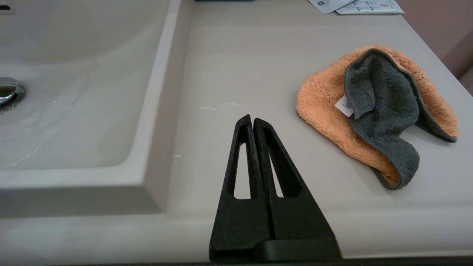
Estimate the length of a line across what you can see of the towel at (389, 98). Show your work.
True size ~ 12.2 cm
Edge pixels: (345, 152), (417, 65)
Size in the image = sqrt((417 - 345)**2 + (152 - 65)**2) = 113 px
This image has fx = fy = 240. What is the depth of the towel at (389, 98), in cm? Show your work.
Depth = focal length * true size / size in the image = 240 * 12.2 / 113 = 25.9 cm
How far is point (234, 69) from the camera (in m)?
0.31
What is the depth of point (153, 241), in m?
0.20
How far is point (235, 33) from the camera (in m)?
0.35
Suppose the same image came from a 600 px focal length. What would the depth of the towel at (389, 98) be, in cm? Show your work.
Depth = focal length * true size / size in the image = 600 * 12.2 / 113 = 64.8 cm
